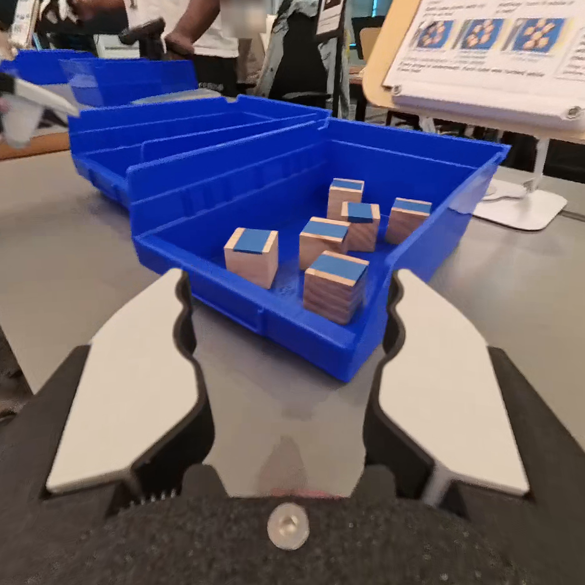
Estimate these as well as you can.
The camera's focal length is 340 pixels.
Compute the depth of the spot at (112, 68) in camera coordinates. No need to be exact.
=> 0.83 m.
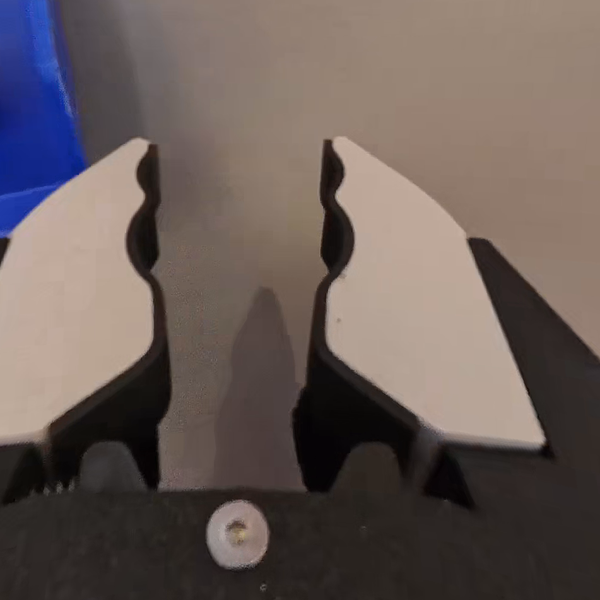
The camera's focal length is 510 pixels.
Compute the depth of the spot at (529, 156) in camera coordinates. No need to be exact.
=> 0.22 m.
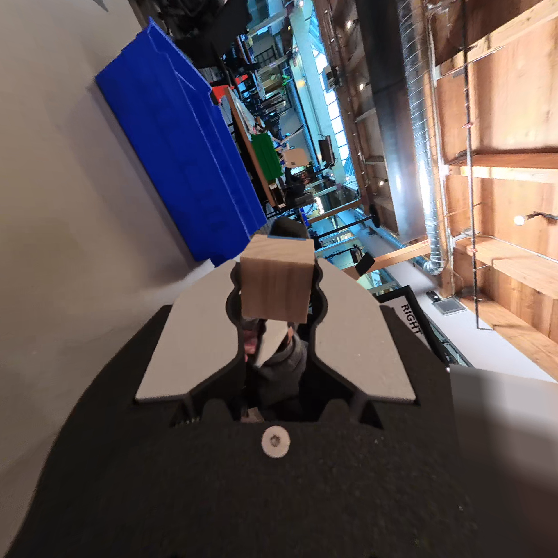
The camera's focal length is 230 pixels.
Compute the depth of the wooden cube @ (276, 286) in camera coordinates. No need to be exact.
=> 0.13 m.
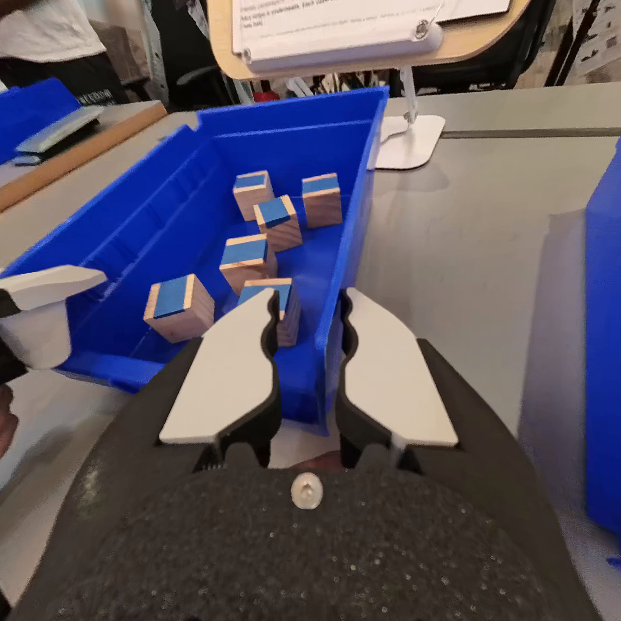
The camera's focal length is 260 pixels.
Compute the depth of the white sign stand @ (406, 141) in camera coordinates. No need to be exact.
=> 0.38 m.
